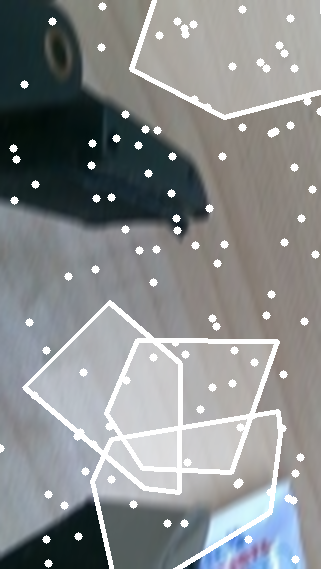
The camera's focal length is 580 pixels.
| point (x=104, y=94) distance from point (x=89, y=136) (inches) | 3.5 |
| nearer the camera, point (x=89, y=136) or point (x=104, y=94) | point (x=89, y=136) |
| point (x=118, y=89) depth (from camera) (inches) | 6.1 |
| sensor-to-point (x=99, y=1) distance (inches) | 6.0 |
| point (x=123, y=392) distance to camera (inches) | 5.9 |
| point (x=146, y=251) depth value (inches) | 6.1 |
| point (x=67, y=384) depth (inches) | 5.7 |
